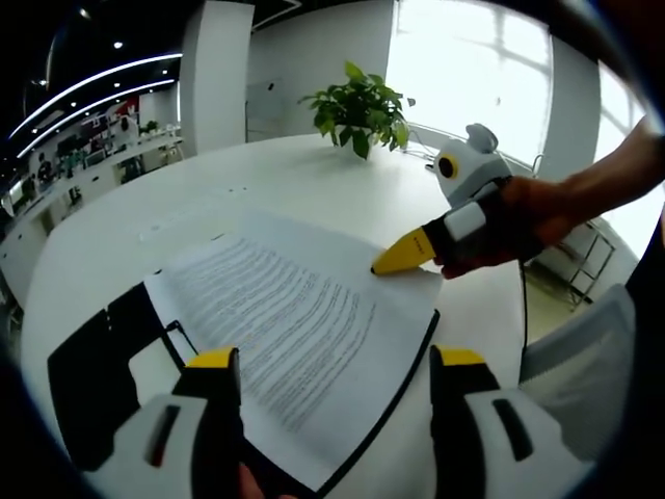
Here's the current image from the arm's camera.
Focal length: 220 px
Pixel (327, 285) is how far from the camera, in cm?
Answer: 24.3 cm.
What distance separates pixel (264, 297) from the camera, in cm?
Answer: 22.0 cm.
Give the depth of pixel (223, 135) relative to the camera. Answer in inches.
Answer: 87.7 in.
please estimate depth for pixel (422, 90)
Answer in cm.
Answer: 167.9 cm.
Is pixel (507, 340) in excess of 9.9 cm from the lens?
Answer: Yep.
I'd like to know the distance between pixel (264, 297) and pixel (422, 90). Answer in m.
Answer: 2.430 m.
